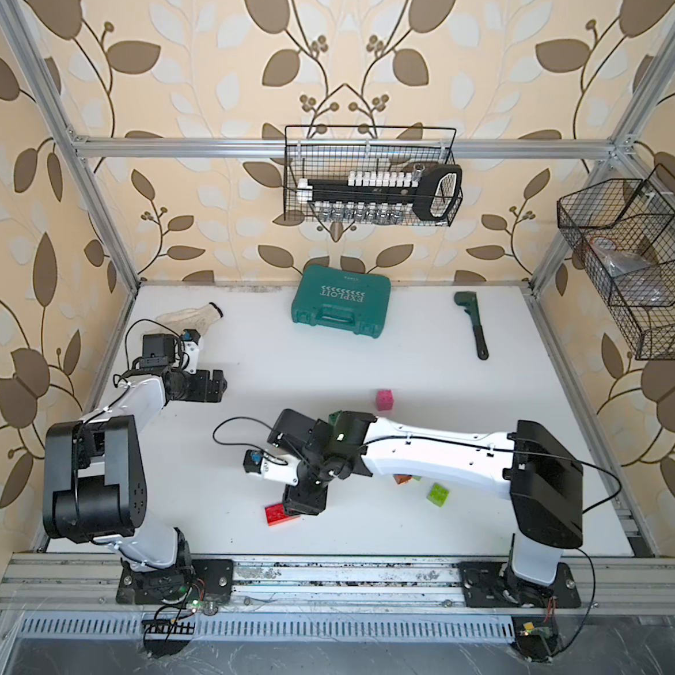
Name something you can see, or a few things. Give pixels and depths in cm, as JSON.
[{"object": "green plastic tool case", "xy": [345, 299], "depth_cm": 112.9}]
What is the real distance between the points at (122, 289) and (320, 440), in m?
0.885
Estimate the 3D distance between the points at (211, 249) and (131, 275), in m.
0.258
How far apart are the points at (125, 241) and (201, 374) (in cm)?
53.1
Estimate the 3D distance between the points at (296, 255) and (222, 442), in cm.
66.7
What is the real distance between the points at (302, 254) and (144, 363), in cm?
58.0
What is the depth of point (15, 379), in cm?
79.1
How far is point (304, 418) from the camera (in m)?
0.633
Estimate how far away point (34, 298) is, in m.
0.846
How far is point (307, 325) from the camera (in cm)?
113.2
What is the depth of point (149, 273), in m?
1.241
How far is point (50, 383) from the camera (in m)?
0.897
